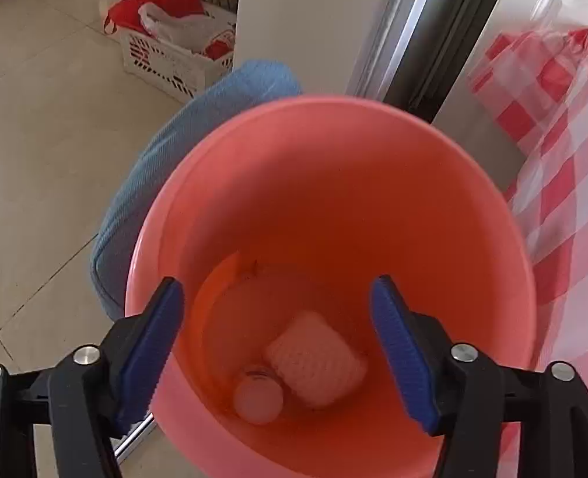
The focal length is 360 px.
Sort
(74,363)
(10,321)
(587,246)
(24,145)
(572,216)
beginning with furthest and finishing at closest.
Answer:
(24,145) → (10,321) → (572,216) → (587,246) → (74,363)

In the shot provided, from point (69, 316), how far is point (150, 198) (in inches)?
22.23

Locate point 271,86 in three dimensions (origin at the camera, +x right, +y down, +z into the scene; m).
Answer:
(-0.017, -0.119, 0.264)

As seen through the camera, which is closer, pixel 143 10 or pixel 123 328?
pixel 123 328

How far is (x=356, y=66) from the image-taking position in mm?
334

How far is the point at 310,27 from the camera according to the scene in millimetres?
355

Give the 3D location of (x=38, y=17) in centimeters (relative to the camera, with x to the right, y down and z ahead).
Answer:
(-111.3, -91.2, 102.8)

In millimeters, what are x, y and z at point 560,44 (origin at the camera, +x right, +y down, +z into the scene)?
(425, -283, 381)

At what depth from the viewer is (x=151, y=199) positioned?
0.658ft

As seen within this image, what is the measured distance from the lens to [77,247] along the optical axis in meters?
0.665

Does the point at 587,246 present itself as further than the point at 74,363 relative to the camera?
Yes

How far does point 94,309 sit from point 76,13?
126.8cm

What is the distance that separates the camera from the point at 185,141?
0.214 m

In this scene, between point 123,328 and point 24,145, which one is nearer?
point 123,328

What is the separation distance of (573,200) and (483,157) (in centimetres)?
47.5

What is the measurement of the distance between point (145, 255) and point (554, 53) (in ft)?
1.991

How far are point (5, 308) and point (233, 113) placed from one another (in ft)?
2.280

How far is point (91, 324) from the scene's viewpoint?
60.2 centimetres

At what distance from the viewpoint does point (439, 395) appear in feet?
0.223

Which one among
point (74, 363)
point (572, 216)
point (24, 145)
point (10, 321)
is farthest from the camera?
point (24, 145)

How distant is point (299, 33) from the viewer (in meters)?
0.374

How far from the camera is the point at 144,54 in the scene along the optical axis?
0.821 metres

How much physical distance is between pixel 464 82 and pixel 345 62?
1.135 ft
